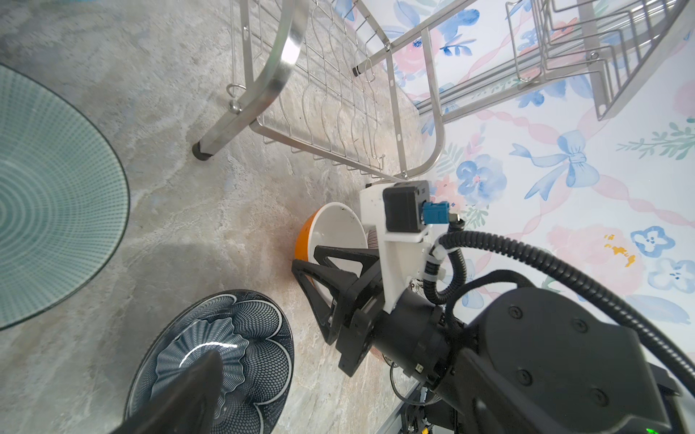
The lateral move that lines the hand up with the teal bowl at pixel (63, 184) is 16.0 cm left.
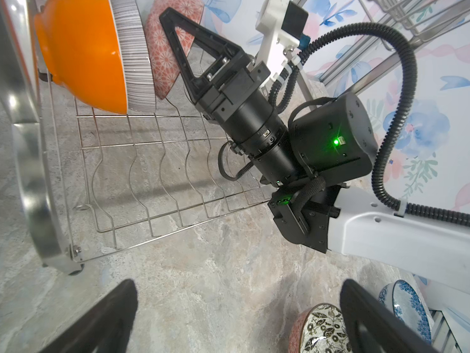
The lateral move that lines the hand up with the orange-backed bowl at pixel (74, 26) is 13.4 cm left.
